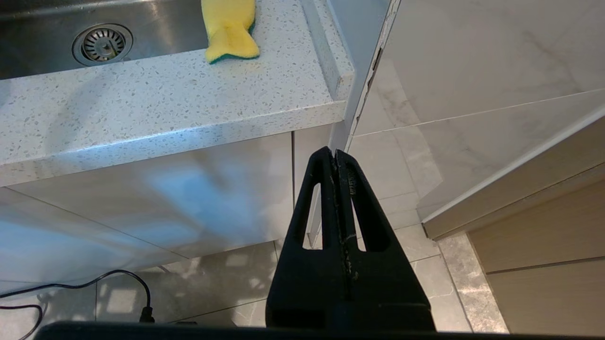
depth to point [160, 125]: 284 mm
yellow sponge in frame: True
